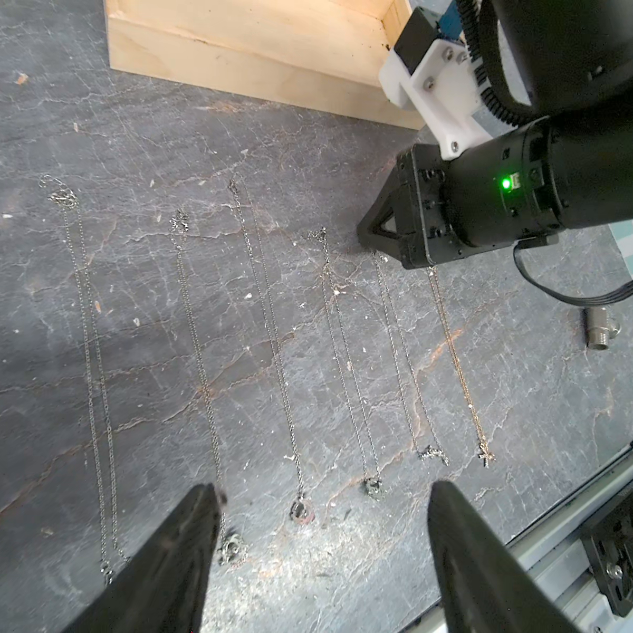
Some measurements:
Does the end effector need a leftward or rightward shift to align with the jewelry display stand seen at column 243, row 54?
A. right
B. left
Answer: B. left
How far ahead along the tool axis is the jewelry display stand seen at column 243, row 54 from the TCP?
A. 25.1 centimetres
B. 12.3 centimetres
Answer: A. 25.1 centimetres
